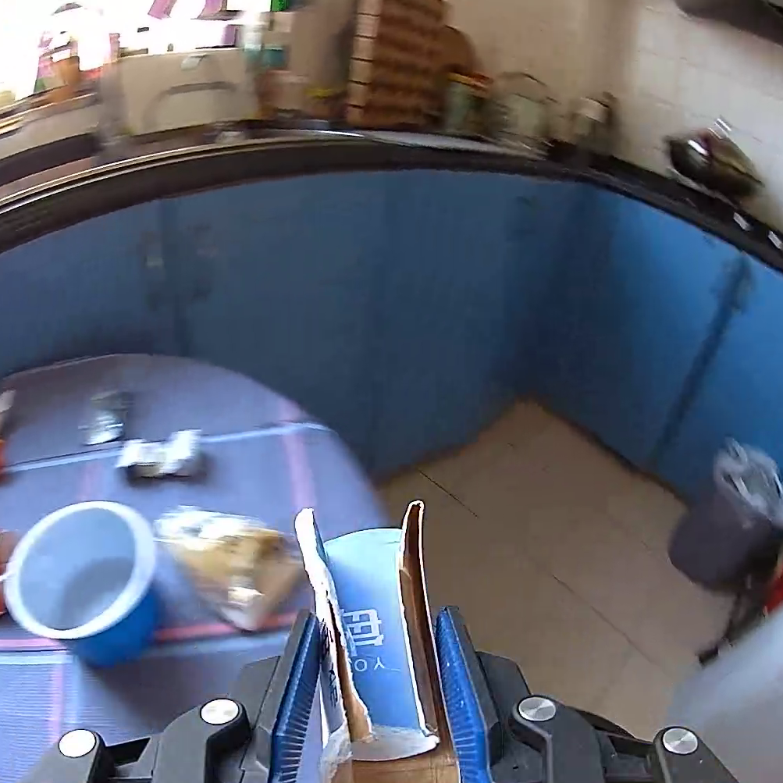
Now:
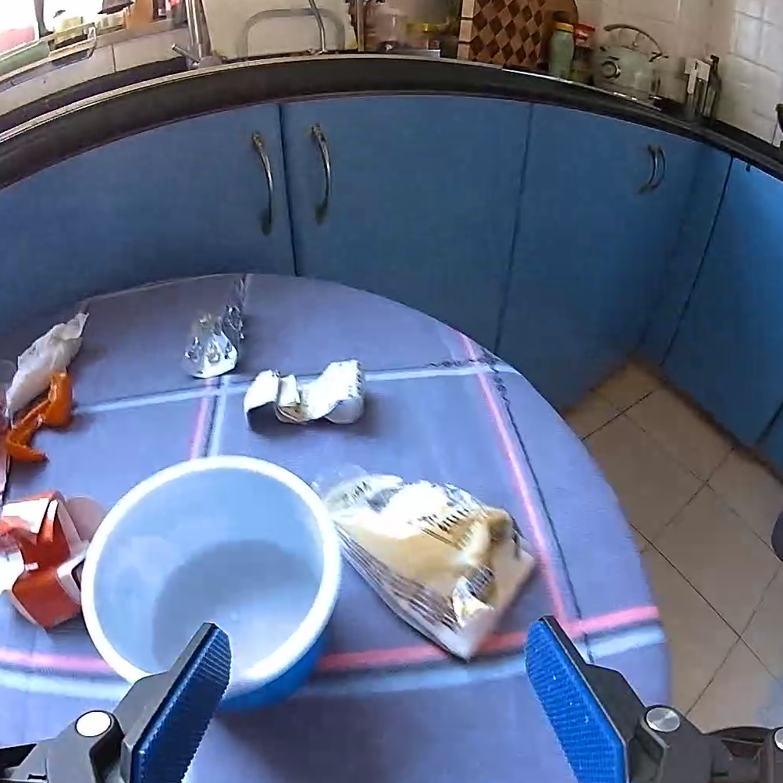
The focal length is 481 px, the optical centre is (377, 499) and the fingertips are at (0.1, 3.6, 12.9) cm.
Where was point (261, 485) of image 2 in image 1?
[113, 520]
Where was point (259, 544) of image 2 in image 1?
[116, 559]
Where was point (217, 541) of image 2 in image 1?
[91, 558]
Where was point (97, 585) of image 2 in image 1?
[18, 582]
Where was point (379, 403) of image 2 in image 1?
[213, 460]
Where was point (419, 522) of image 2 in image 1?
[216, 540]
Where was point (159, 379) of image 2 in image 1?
[65, 444]
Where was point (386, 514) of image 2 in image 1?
[200, 537]
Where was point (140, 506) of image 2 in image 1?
[41, 536]
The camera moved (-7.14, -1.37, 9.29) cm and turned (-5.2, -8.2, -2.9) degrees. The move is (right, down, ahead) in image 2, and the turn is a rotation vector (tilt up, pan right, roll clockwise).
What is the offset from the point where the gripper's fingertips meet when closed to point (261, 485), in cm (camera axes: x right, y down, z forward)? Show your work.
Match in image 1: (113, 520)
Lens distortion: too large to triangulate
Depth by eye: about 16.7 cm
Right of the camera = (x - centre x) * depth / focal length = (261 - 377) * 16.7 / 481 = -4.0 cm
Down from the camera = (y - centre y) * depth / focal length = (485 - 499) * 16.7 / 481 = -0.5 cm
Offset = (right, down, depth) - fingertips = (-4.0, -0.5, 16.7) - (0.1, 3.6, 12.9) = (-4.1, -4.1, 3.8) cm
Between the fingers? no
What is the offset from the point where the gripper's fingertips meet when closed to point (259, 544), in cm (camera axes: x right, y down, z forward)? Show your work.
Match in image 1: (116, 559)
Lens distortion: too large to triangulate
Depth by eye: about 19.6 cm
Right of the camera = (x - centre x) * depth / focal length = (259 - 377) * 19.6 / 481 = -4.8 cm
Down from the camera = (y - centre y) * depth / focal length = (544 - 499) * 19.6 / 481 = 1.8 cm
Offset = (right, down, depth) - fingertips = (-4.8, 1.8, 19.6) - (0.1, 3.6, 12.9) = (-4.9, -1.8, 6.7) cm
Between the fingers? no
